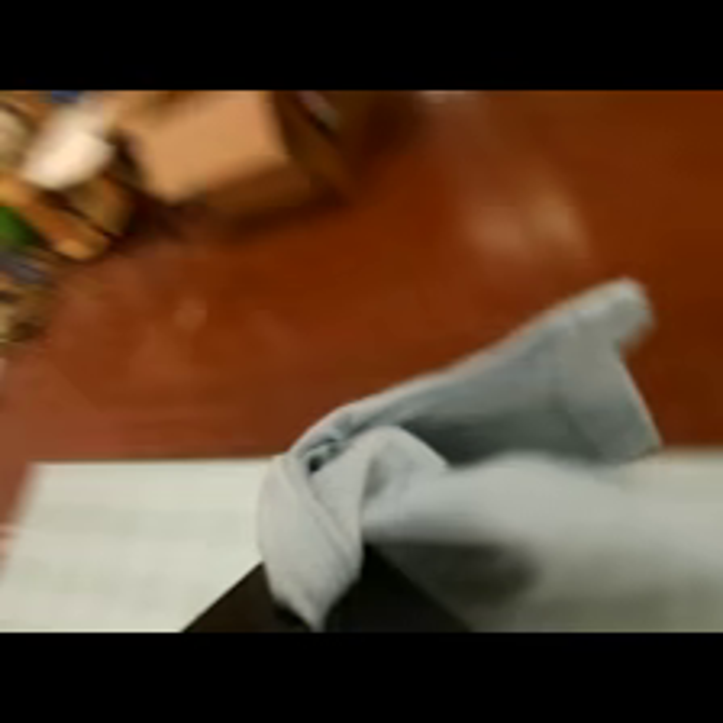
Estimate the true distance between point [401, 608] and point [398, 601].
0.004 metres
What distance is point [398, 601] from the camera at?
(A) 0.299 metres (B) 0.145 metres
(B)
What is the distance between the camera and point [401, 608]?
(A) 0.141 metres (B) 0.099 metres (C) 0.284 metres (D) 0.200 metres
(A)
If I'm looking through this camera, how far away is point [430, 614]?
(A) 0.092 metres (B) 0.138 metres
(B)
